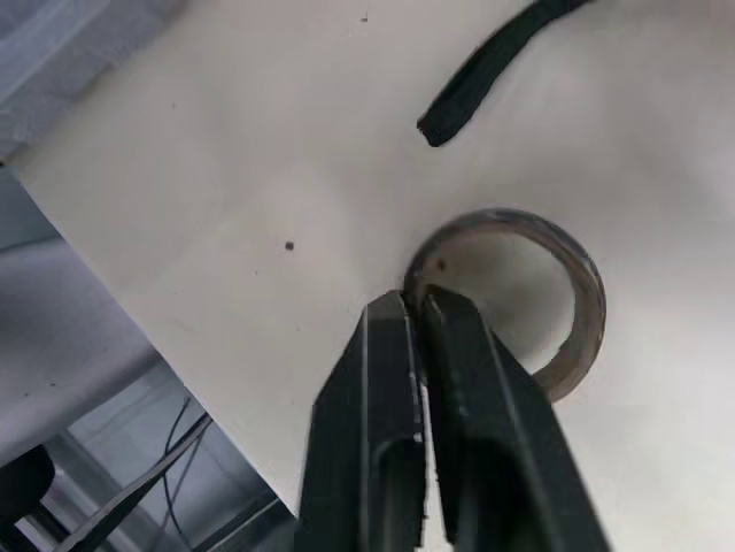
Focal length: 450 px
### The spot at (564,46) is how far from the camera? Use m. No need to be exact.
0.10

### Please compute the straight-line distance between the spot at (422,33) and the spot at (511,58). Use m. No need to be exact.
0.02

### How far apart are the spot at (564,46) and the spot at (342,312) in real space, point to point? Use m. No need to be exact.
0.08

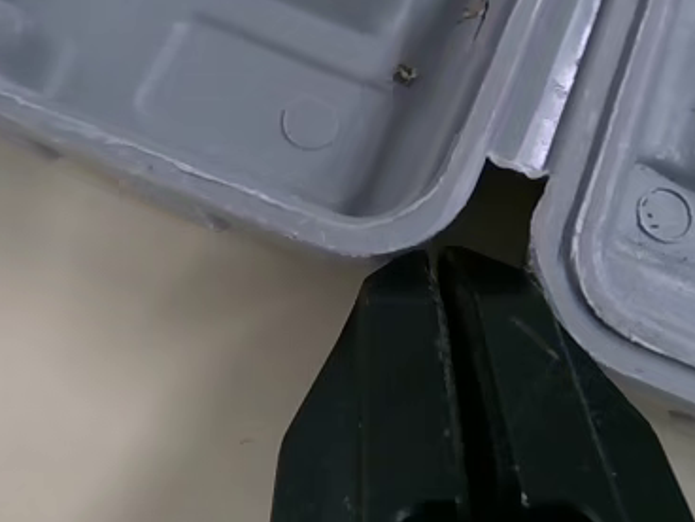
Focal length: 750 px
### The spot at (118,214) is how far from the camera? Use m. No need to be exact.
0.11

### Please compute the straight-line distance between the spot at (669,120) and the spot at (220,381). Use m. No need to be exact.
0.08

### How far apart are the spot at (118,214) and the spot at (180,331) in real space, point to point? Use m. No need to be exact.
0.02

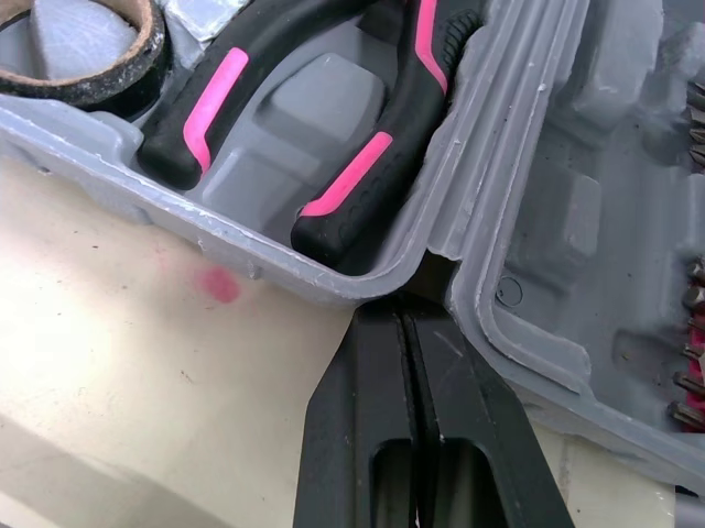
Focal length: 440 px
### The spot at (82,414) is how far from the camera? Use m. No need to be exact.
0.09

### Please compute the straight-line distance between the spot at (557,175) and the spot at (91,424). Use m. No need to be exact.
0.12

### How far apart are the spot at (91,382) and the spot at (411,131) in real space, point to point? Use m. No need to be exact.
0.09

